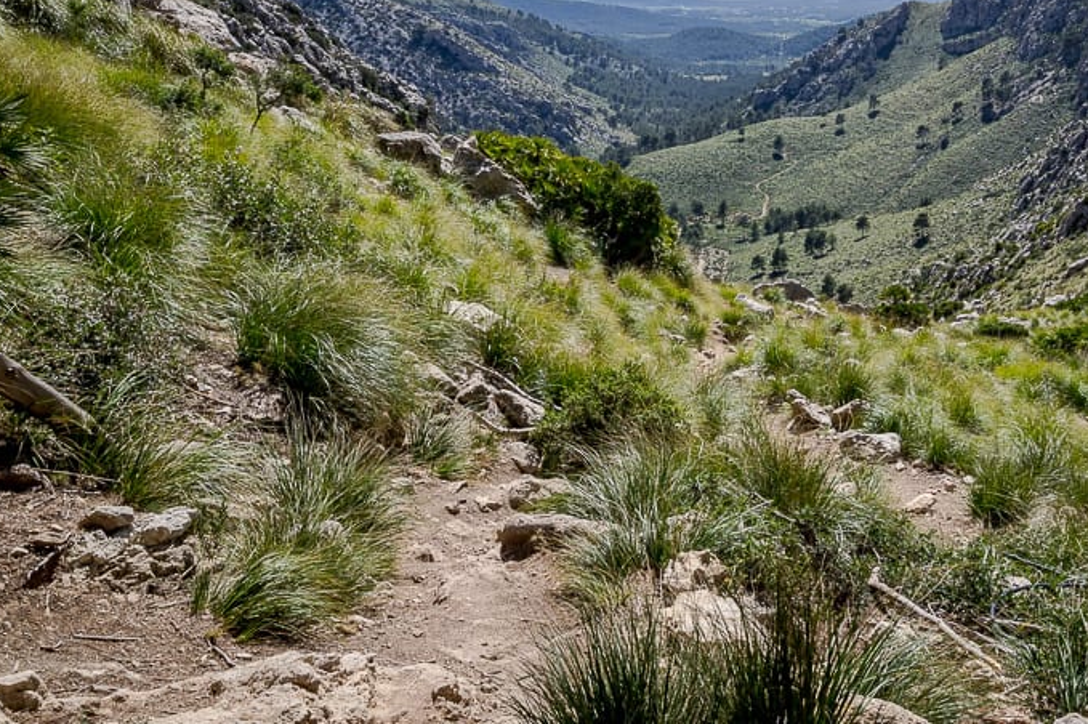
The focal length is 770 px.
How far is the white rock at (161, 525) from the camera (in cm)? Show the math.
Edge pixels: (132, 534), (196, 519)
Actual size ≈ 31.0 cm
Apparent size = √((196 - 132)² + (534 - 519)²) = 66 px
Depth = focal length × actual size / apparent size = 770 × 31.0 / 66 = 361.7 cm
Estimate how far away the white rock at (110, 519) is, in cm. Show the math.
Edge pixels: (80, 520), (134, 522)
Actual size ≈ 24.6 cm
Apparent size = √((134 - 80)² + (522 - 520)²) = 54 px
Depth = focal length × actual size / apparent size = 770 × 24.6 / 54 = 350.8 cm
